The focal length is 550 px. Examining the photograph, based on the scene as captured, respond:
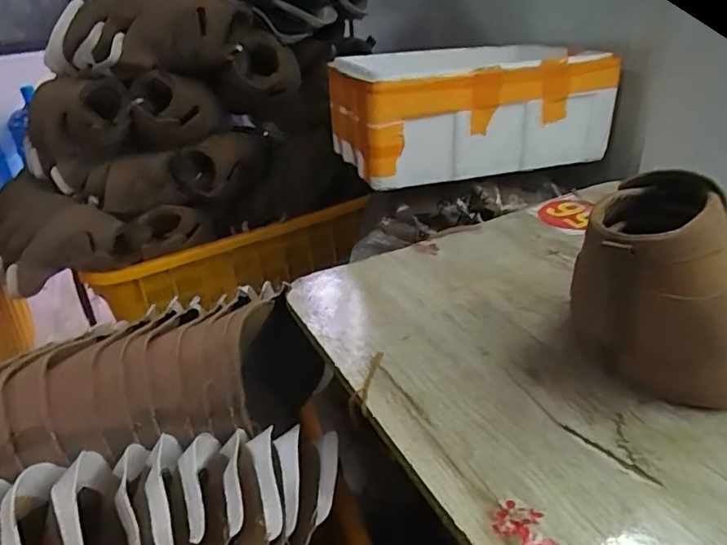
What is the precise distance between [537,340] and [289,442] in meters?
0.27

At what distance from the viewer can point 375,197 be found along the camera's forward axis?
128.5 centimetres

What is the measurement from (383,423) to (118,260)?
792 millimetres

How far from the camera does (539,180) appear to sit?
0.91m

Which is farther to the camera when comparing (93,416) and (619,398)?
(93,416)

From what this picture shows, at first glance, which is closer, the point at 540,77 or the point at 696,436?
the point at 696,436

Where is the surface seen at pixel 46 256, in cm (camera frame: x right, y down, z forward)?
(-60.0, -3.0, 103.3)

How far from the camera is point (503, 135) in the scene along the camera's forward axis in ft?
2.79

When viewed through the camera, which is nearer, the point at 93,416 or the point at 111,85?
the point at 93,416

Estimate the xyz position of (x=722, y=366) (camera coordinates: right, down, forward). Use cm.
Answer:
(27.5, 7.2, 41.7)

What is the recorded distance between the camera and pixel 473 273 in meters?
0.68

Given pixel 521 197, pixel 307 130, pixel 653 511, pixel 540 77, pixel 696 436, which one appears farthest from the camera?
pixel 307 130

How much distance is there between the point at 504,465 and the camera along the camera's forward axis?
0.42 m

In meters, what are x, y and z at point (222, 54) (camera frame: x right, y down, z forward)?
(-0.256, -0.396, 0.990)

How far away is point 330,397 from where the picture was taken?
90.6 cm

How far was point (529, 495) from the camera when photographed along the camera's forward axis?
0.40 metres

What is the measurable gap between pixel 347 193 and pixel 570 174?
51.6cm

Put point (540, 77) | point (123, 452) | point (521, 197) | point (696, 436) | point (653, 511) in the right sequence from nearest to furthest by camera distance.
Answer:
1. point (653, 511)
2. point (696, 436)
3. point (123, 452)
4. point (540, 77)
5. point (521, 197)

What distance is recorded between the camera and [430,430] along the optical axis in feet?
1.50

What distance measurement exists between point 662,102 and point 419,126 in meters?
0.38

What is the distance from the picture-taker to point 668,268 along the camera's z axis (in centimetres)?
38.1

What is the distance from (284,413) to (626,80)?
748 mm

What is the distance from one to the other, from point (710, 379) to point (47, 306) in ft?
6.57
